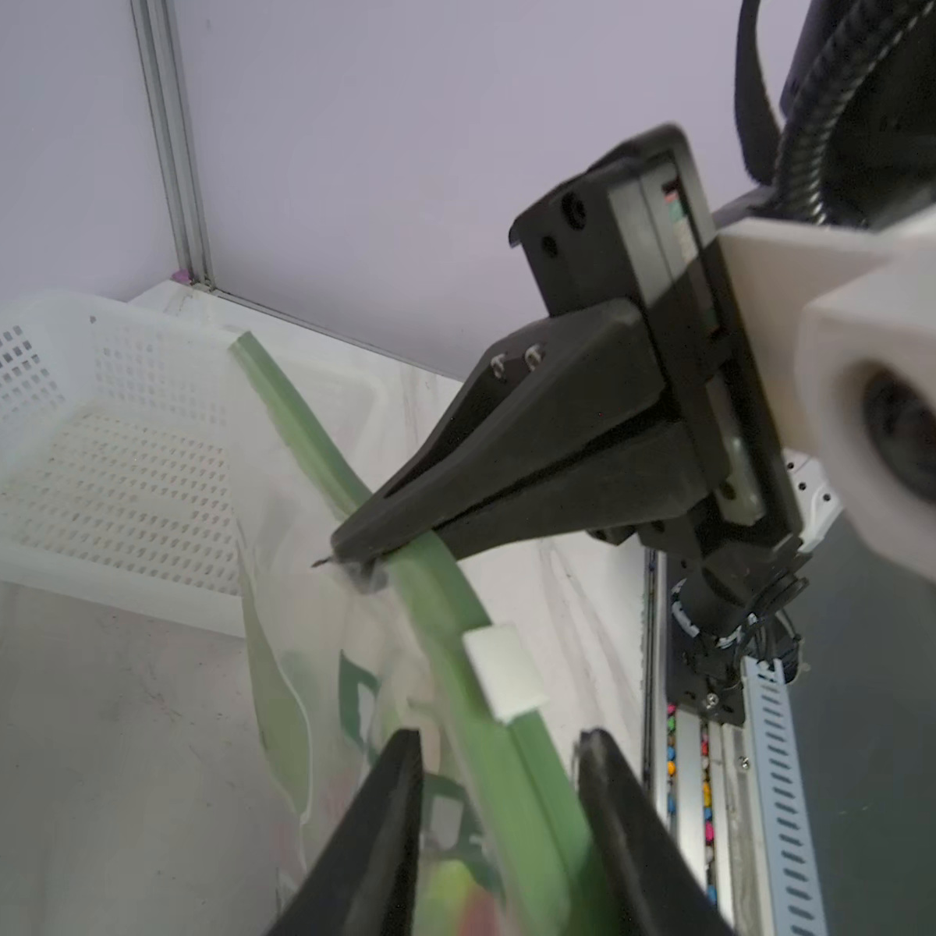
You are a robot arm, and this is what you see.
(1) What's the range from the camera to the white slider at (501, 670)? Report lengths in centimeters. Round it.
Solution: 8 centimeters
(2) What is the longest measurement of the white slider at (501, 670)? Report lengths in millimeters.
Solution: 15 millimeters
